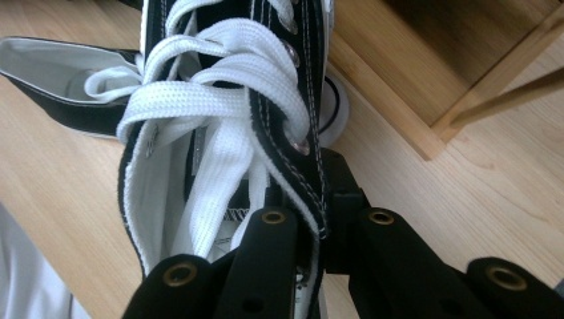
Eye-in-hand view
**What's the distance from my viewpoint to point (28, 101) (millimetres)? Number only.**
265

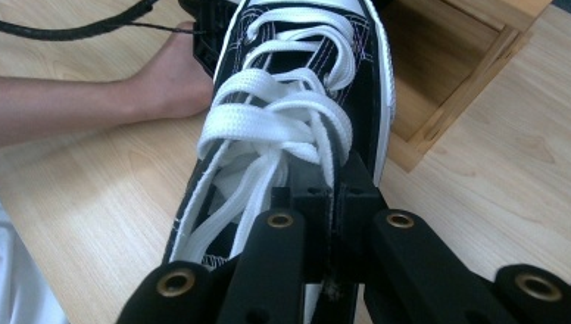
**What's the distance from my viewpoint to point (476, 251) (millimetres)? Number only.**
276

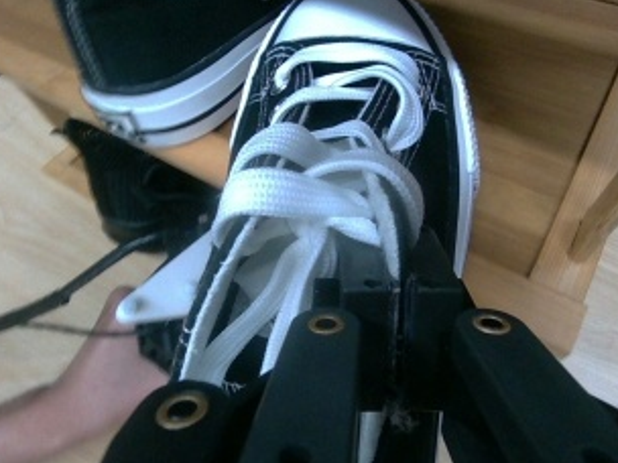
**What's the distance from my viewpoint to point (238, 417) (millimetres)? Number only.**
60

